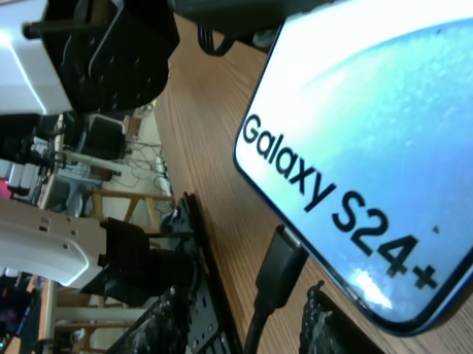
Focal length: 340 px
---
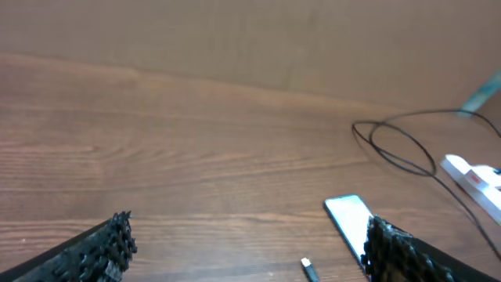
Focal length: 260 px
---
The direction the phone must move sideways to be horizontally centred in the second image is left.
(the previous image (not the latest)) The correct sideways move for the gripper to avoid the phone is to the left.
